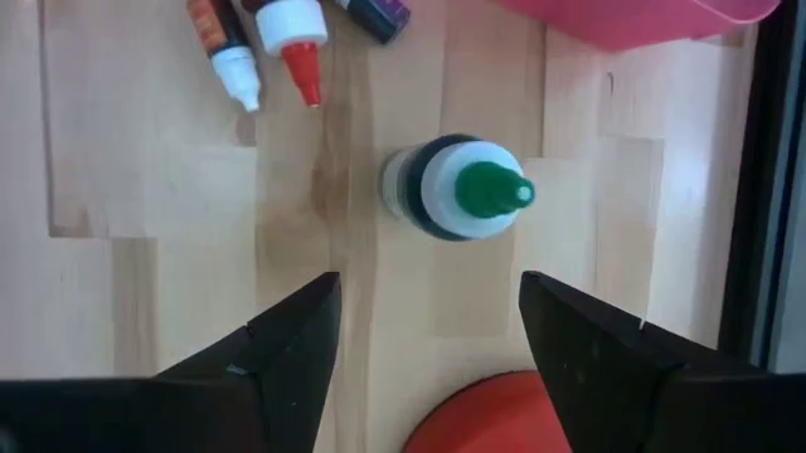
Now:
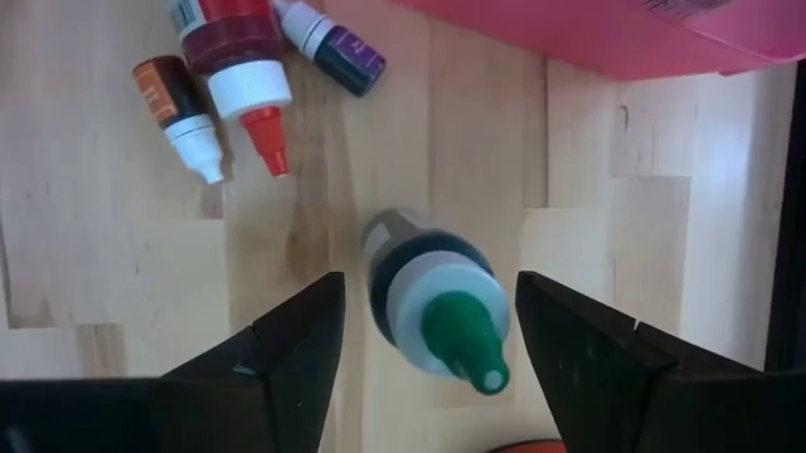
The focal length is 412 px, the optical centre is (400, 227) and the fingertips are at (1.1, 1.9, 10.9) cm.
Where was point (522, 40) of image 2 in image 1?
[526, 7]
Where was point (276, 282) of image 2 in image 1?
[299, 211]
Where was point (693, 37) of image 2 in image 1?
out of view
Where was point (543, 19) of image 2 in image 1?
out of view
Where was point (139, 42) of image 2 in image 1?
out of view
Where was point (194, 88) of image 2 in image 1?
[240, 23]
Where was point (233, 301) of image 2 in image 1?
[259, 225]
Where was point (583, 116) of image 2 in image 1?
[576, 80]
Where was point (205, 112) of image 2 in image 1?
[249, 46]
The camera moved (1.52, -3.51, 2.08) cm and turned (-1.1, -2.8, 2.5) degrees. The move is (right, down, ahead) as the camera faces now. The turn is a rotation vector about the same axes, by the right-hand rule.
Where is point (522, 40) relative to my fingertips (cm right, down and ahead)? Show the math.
In image 1: (526, 7)
Lens distortion: small
With the camera's turn undone = (526, 7) rotated by (1.1, 2.8, -2.5) degrees = (540, -13)
Disparity in y = -13 - 40 = -53 px
Pixels from centre = -13 - 227 = -240 px
Depth = (focal length * move down - pixels from centre * move ahead) / disparity = (412 * (-3.51) - (-240) * 2.08) / (-53) = (-1446.12 - (-499.2)) / (-53) = -946.92 / (-53) = 17.9 cm
Right of the camera = (x - centre x) * depth / focal length = (522 - 400) * 17.9 / 412 = 5.3 cm
Down from the camera = (y - centre y) * depth / focal length = (40 - 227) * 17.9 / 412 = -8.1 cm
Offset = (right, down, depth) - fingertips = (5.3, -8.1, 17.9) - (1.1, 1.9, 10.9) = (4.2, -10.0, 7.0) cm
Between the fingers? no
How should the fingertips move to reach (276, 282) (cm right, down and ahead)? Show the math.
In image 1: (299, 211)
Lens distortion: small
With the camera's turn undone = (299, 211) rotated by (1.1, 2.8, -2.5) degrees = (319, 207)
Disparity in y = 207 - 282 = -75 px
Pixels from centre = 207 - 227 = -20 px
Depth = (focal length * move down - pixels from centre * move ahead) / disparity = (412 * (-3.51) - (-20) * 2.08) / (-75) = (-1446.12 - (-41.6)) / (-75) = -1404.52 / (-75) = 18.7 cm
Right of the camera = (x - centre x) * depth / focal length = (276 - 400) * 18.7 / 412 = -5.6 cm
Down from the camera = (y - centre y) * depth / focal length = (282 - 227) * 18.7 / 412 = 2.5 cm
Offset = (right, down, depth) - fingertips = (-5.6, 2.5, 18.7) - (1.1, 1.9, 10.9) = (-6.7, 0.6, 7.8) cm
Between the fingers? no
